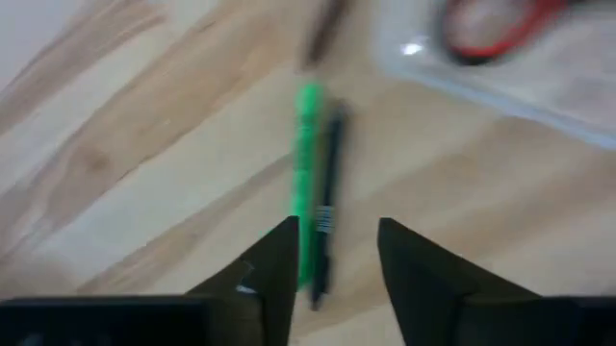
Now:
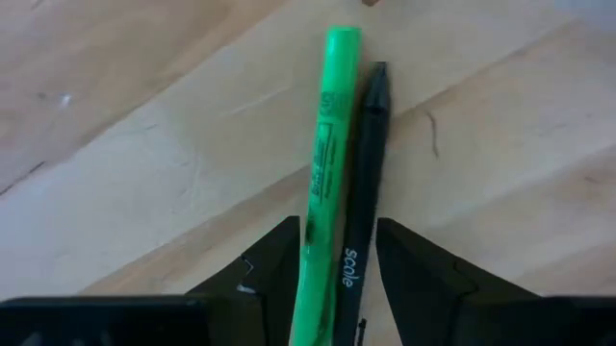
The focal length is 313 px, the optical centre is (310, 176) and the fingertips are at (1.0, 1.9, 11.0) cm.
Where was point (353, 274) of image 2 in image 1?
[326, 223]
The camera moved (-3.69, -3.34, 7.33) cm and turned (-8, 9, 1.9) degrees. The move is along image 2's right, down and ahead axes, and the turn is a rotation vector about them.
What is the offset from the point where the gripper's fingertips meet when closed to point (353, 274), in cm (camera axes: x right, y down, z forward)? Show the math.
Match in image 1: (326, 223)
Lens distortion: small
With the camera's turn undone = (326, 223) rotated by (8, -9, -1.9) degrees = (278, 179)
Shift in y = 179 - 274 = -95 px
Pixels from centre = 179 - 176 = 3 px
Depth = (focal length · move down - pixels from centre · move ahead) / shift = (313 · (-3.34) - 3 · 7.33) / (-95) = (-1045.42 - 21.99) / (-95) = -1067.41 / (-95) = 11.2 cm
Right of the camera = (x - centre x) · depth / focal length = (353 - 310) · 11.2 / 313 = 1.5 cm
Down from the camera = (y - centre y) · depth / focal length = (274 - 176) · 11.2 / 313 = 3.5 cm
Offset = (right, down, depth) - fingertips = (1.5, 3.5, 11.2) - (1.0, 1.9, 11.0) = (0.5, 1.6, 0.2) cm
Between the fingers? maybe
